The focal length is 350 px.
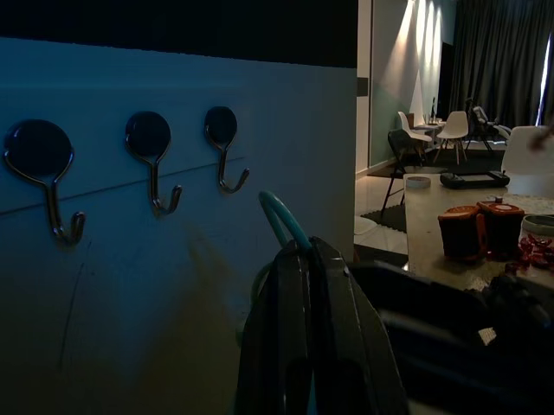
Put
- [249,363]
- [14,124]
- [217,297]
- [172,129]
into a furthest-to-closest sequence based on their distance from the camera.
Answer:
[217,297], [172,129], [14,124], [249,363]

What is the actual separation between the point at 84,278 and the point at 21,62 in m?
0.085

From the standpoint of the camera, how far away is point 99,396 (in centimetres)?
16.3

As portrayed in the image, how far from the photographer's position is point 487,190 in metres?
0.994

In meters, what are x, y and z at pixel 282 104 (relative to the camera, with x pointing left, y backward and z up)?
(-0.002, -0.232, 0.068)

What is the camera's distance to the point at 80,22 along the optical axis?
0.135 m

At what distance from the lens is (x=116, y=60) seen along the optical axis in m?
0.146

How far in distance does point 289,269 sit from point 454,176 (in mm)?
1134

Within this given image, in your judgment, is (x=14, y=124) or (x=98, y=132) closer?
(x=14, y=124)

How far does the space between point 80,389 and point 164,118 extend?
0.418 ft

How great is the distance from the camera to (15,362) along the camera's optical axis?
134mm

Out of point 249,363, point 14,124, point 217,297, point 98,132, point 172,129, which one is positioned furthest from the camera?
point 217,297

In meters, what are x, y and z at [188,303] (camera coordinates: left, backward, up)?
(0.051, -0.195, -0.054)

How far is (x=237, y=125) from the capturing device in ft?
0.666

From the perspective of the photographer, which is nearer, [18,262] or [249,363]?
[249,363]

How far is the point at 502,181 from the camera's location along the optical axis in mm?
1013

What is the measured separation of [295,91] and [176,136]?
4.10 inches

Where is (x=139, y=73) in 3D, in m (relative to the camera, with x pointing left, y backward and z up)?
(0.061, -0.154, 0.059)

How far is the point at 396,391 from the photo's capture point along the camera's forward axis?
6.3cm

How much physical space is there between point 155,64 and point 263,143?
8.2cm

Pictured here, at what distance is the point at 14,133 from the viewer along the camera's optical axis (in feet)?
0.396

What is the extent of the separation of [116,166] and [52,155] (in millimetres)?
26

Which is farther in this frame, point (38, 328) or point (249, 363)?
point (38, 328)
